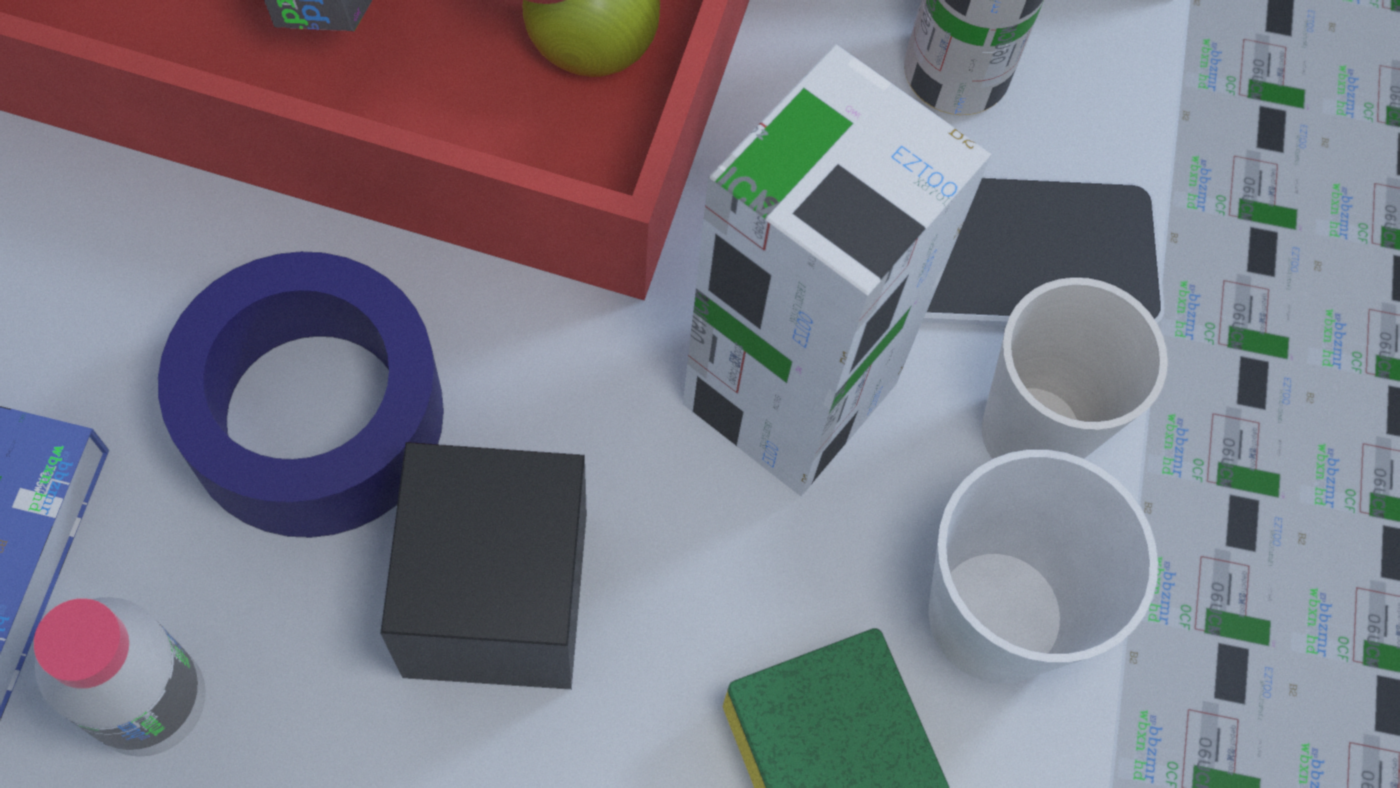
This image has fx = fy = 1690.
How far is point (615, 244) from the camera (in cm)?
73.1
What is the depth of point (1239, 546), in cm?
171.7
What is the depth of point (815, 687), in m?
0.671
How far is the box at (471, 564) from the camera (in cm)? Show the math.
Physical size ≈ 7.3 cm
Edge pixels: (390, 559), (581, 572)
Apparent size = sqrt((581 - 390)^2 + (572 - 559)^2) = 191 px
Distance = focal length * physical size / apparent size = 1690 * 7.3 / 191 = 64.6 cm
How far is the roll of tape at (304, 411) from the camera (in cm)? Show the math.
Physical size ≈ 12.1 cm
Edge pixels: (265, 257), (335, 534)
Apparent size = sqrt((335 - 265)^2 + (534 - 257)^2) = 286 px
Distance = focal length * physical size / apparent size = 1690 * 12.1 / 286 = 71.5 cm
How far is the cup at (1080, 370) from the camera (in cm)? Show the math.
Physical size ≈ 7.1 cm
Edge pixels: (1060, 451), (1103, 282)
Apparent size = sqrt((1103 - 1060)^2 + (451 - 282)^2) = 174 px
Distance = focal length * physical size / apparent size = 1690 * 7.1 / 174 = 69.0 cm
